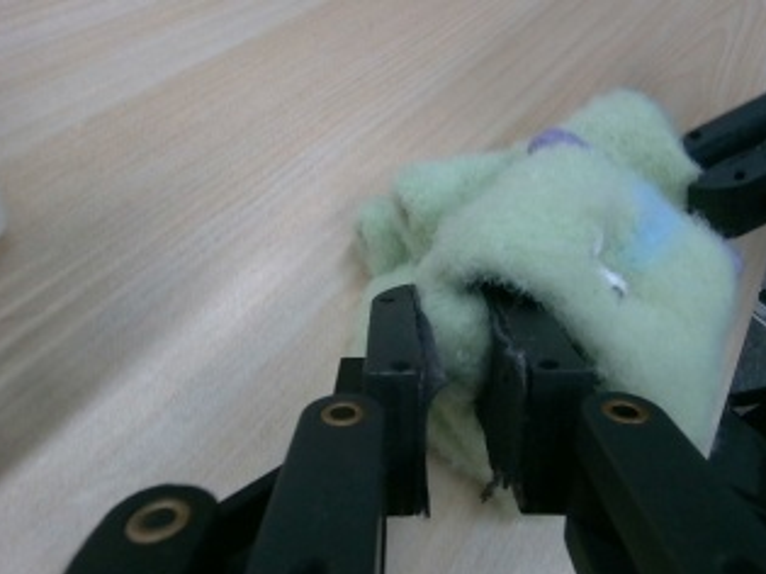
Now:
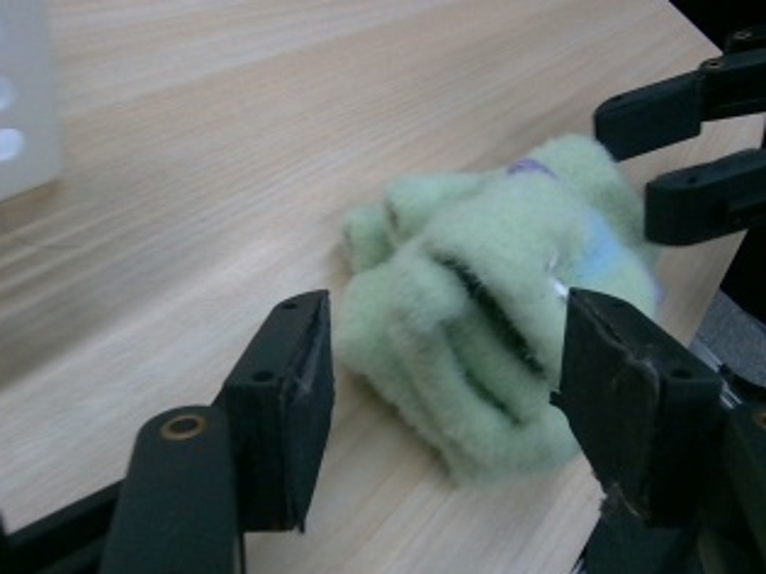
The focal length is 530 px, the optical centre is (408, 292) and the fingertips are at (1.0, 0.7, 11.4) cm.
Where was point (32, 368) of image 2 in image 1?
[9, 466]
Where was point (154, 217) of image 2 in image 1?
[125, 260]
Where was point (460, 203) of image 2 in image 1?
[469, 200]
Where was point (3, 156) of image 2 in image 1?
out of view
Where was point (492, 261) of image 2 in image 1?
[526, 258]
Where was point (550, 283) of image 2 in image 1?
[601, 273]
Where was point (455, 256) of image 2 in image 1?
[479, 271]
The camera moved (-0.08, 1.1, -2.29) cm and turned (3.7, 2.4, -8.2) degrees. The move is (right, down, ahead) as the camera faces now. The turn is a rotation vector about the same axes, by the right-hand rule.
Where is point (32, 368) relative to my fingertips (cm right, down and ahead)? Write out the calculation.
Same point in image 1: (9, 466)
Lens distortion: small
Without the rotation = (9, 466) rotated by (-3.7, -2.4, 8.2) degrees = (-60, 447)
Shift in x = -60 − 32 = -92 px
Pixels from centre = -60 − 408 = -468 px
Depth = (focal length × move right − pixels from centre × move ahead) / shift = (530 × (-0.08) − (-468) × (-2.29)) / (-92) = (-42.4 − 1071.72) / (-92) = -1114.12 / (-92) = 12.1 cm
Right of the camera = (x − centre x) × depth / focal length = (32 − 408) × 12.1 / 530 = -8.6 cm
Down from the camera = (y − centre y) × depth / focal length = (368 − 292) × 12.1 / 530 = 1.7 cm
Offset = (right, down, depth) − fingertips = (-8.6, 1.7, 12.1) − (1.0, 0.7, 11.4) = (-9.6, 1.0, 0.7) cm
If I closed now, would that point be between the fingertips? no
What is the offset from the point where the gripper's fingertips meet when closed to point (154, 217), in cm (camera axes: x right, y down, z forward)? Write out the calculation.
Same point in image 1: (125, 260)
Lens distortion: small
Without the rotation = (125, 260) rotated by (-3.7, -2.4, 8.2) degrees = (102, 251)
Shift in x = 102 − 154 = -52 px
Pixels from centre = 102 − 408 = -306 px
Depth = (focal length × move right − pixels from centre × move ahead) / shift = (530 × (-0.08) − (-306) × (-2.29)) / (-52) = (-42.4 − 700.74) / (-52) = -743.14 / (-52) = 14.3 cm
Right of the camera = (x − centre x) × depth / focal length = (154 − 408) × 14.3 / 530 = -6.9 cm
Down from the camera = (y − centre y) × depth / focal length = (217 − 292) × 14.3 / 530 = -2.0 cm
Offset = (right, down, depth) − fingertips = (-6.9, -2.0, 14.3) − (1.0, 0.7, 11.4) = (-7.9, -2.7, 2.9) cm
If I closed now, would that point be between the fingertips? no
